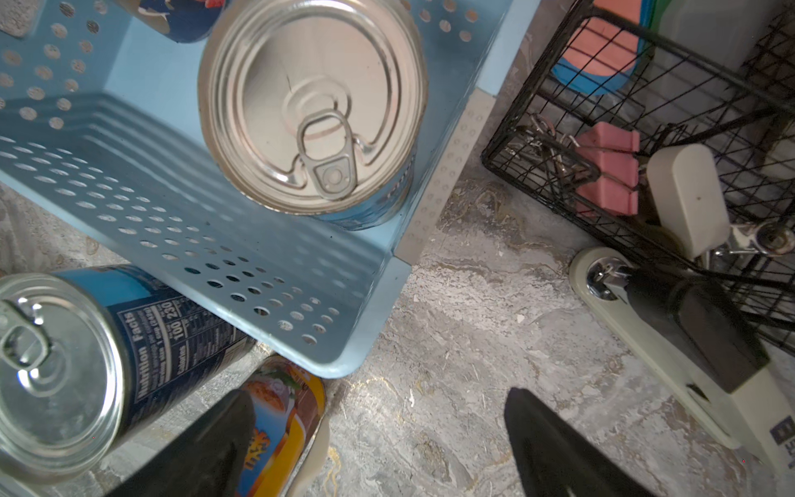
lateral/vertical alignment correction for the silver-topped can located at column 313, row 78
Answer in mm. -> 28 mm left and 94 mm up.
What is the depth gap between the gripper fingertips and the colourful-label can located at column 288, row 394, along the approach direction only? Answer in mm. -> Roughly 60 mm.
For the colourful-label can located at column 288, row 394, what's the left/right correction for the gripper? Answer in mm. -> 63 mm left.
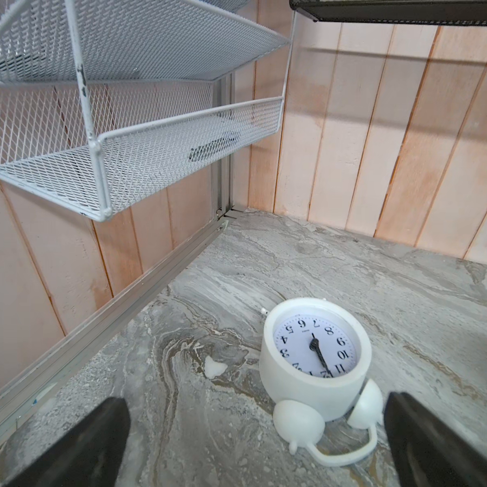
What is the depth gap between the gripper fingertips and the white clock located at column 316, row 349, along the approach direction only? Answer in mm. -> Roughly 100 mm.
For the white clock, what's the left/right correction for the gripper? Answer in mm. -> 48 mm right.
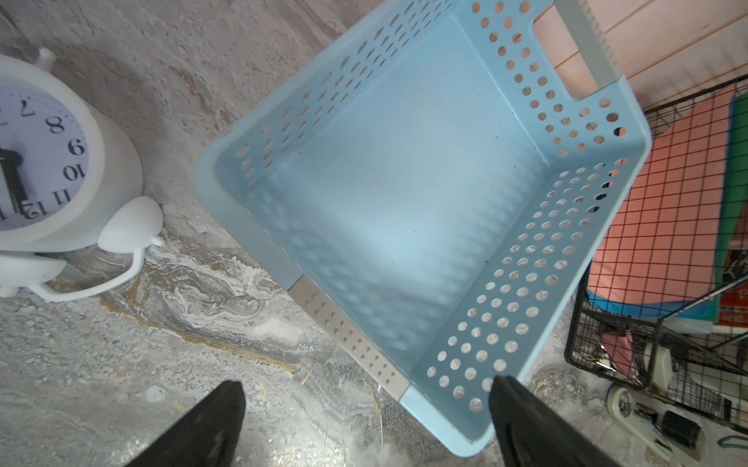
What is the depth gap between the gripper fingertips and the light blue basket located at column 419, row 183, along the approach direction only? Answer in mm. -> Roughly 172 mm.
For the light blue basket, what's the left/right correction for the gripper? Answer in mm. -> 47 mm right.
